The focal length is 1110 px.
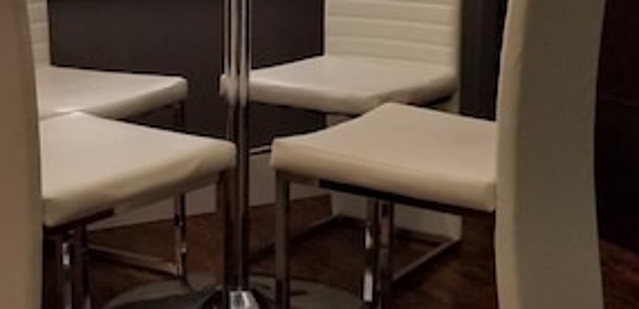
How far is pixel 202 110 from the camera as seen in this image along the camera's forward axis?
3.19 meters

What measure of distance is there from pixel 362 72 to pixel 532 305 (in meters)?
0.97

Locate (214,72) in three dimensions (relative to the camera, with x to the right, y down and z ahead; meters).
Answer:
(-0.30, -0.23, 3.18)

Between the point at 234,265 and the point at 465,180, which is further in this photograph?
the point at 234,265

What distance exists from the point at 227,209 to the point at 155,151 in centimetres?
24

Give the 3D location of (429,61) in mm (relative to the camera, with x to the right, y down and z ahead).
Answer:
(277, -237, 2855)

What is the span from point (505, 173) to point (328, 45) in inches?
48.1

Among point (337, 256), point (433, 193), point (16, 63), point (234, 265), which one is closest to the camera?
point (16, 63)

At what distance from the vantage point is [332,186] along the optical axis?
2.07 m

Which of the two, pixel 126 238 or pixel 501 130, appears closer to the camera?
pixel 501 130

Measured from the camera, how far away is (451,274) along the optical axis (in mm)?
2821

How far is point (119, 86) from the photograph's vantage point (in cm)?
256

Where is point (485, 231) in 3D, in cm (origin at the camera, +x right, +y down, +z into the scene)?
(45, 21, 312)

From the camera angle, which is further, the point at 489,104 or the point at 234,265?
the point at 489,104

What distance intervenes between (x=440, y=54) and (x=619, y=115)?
1.63 feet

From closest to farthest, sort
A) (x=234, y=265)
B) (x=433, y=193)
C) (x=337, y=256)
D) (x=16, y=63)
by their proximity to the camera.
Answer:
1. (x=16, y=63)
2. (x=433, y=193)
3. (x=234, y=265)
4. (x=337, y=256)

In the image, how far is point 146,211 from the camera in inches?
124

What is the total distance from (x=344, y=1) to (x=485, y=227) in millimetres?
747

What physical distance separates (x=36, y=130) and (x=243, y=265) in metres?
0.81

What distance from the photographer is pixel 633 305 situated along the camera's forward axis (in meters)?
2.66

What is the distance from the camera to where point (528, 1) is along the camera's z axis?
180 cm

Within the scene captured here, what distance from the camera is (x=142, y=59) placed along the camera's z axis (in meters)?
3.05

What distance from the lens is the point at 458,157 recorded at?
202 cm
